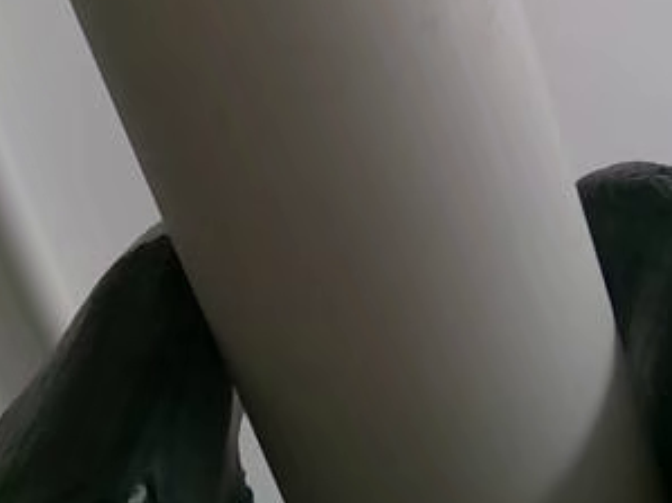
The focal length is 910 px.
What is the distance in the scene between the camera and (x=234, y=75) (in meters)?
0.06

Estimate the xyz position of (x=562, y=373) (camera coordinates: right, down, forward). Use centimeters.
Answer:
(1.7, 0.9, 6.8)

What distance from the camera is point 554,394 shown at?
0.07 meters

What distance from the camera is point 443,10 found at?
0.201 ft

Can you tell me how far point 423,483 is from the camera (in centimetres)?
6.9

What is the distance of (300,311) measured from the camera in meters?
0.07

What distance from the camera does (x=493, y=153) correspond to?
0.06 metres

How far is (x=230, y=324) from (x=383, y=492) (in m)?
0.02

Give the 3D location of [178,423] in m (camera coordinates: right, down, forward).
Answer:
(-0.011, 0.012, 0.067)

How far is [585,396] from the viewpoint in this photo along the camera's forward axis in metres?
0.07

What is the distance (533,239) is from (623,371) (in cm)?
1.4

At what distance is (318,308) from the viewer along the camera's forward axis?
6.6cm

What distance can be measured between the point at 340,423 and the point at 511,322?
1.5 centimetres

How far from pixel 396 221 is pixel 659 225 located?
0.03 meters

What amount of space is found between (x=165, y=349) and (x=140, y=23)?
24 mm

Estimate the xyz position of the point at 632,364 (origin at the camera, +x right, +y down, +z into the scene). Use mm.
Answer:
(24, 9, 74)

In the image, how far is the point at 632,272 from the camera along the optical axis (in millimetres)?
73
